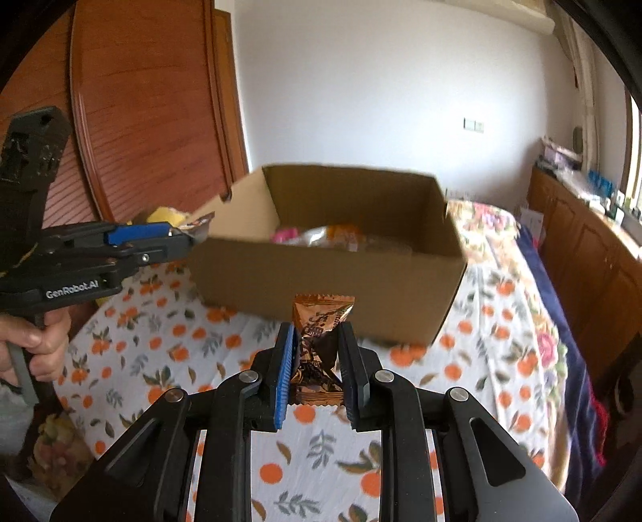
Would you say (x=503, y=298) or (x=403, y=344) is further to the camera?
(x=503, y=298)

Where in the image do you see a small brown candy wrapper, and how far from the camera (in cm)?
(318, 325), 11.9 cm

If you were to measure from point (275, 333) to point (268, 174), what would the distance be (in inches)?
11.25

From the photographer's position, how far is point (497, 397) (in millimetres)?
180

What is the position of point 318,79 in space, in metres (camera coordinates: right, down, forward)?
(0.034, -1.441, 1.515)

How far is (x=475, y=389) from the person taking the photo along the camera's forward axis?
0.194 meters

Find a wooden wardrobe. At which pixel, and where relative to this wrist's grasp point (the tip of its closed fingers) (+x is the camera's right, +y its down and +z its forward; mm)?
(140, 120), offset (-620, -556, 472)

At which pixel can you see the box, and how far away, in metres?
(321,264), 0.210 metres

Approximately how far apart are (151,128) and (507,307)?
1.113 meters

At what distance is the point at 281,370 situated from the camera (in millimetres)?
83

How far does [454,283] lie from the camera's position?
0.184 m

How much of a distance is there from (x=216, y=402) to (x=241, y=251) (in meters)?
0.179

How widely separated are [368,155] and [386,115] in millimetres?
368

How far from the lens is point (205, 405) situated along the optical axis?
0.065 m

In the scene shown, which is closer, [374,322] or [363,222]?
[374,322]

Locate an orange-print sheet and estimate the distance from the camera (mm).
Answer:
(321,453), 170 mm

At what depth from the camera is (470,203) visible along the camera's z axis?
1050 millimetres

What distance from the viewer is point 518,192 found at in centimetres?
145.7

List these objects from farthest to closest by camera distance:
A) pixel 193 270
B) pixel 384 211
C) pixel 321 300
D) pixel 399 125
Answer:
pixel 399 125, pixel 384 211, pixel 193 270, pixel 321 300

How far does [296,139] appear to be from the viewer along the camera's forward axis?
189.7 centimetres

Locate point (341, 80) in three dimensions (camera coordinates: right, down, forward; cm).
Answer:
(20.3, -140.0, 147.4)
